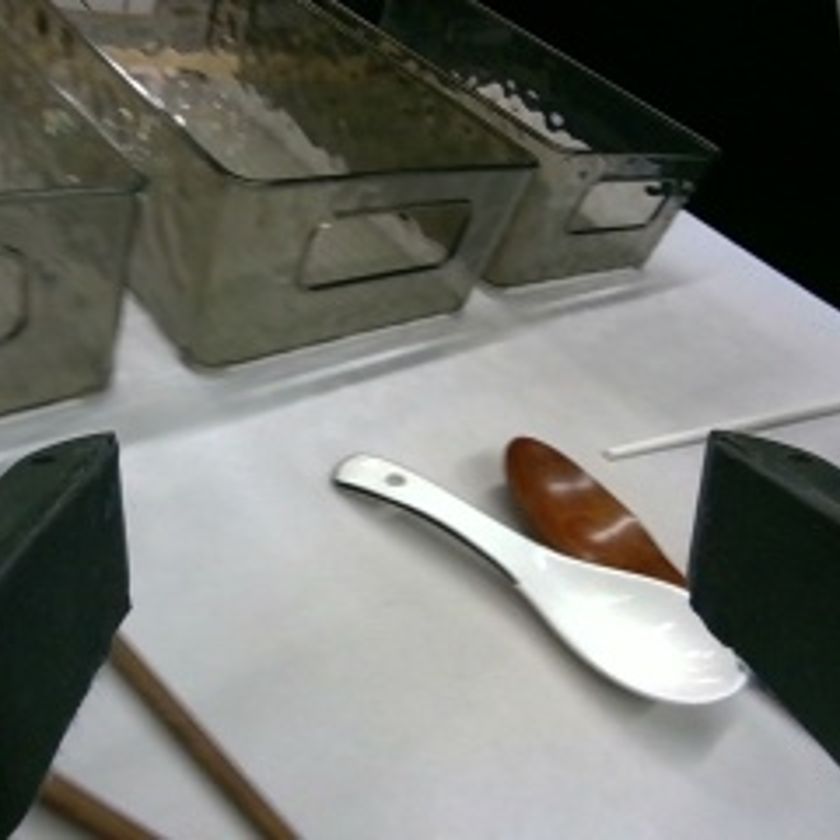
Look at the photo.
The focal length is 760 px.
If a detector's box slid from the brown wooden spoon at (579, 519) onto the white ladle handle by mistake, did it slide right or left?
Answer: Left
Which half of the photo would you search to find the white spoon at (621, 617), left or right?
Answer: Right
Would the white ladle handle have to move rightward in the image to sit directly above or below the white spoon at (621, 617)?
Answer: Yes
